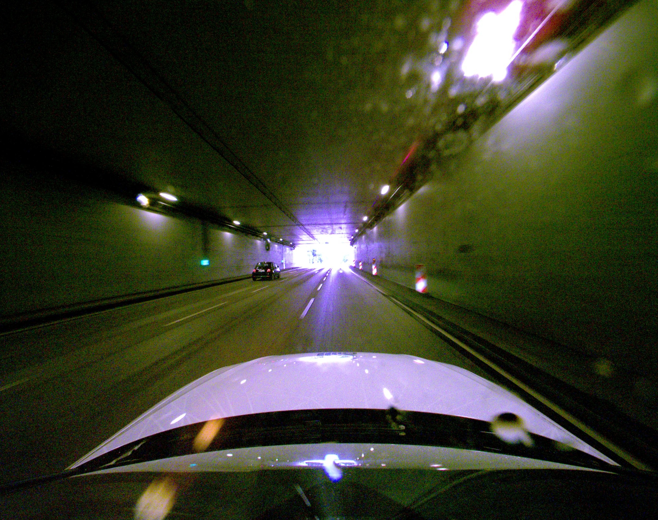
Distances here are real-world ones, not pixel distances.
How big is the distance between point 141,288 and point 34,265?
13.5 ft

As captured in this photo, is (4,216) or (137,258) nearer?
(4,216)

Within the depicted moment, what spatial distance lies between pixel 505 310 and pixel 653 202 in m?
2.93

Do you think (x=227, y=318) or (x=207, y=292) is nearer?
(x=227, y=318)

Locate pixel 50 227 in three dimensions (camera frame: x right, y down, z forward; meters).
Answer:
(-9.00, -0.96, 7.84)

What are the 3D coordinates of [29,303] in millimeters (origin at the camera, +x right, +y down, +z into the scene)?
(-8886, 1286, 7204)

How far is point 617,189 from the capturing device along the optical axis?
3.01m

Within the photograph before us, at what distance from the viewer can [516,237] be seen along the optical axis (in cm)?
470

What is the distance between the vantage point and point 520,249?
15.2ft

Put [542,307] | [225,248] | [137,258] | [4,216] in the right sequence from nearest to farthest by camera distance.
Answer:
[542,307], [4,216], [137,258], [225,248]

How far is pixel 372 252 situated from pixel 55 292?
19780 mm

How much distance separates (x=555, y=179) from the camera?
3810 mm

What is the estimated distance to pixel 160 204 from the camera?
1291cm

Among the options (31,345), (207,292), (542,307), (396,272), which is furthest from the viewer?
(396,272)

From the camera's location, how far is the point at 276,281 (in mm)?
17757

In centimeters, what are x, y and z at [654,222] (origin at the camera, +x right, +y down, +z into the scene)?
(348, -38, 267)

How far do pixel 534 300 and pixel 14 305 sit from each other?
41.7ft

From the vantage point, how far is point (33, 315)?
729cm

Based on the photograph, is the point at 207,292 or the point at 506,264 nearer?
the point at 506,264

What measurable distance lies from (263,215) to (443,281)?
1485 cm

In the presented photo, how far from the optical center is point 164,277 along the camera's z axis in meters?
12.9

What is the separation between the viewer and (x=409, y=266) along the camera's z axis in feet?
38.1

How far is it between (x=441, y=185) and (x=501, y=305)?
4110mm
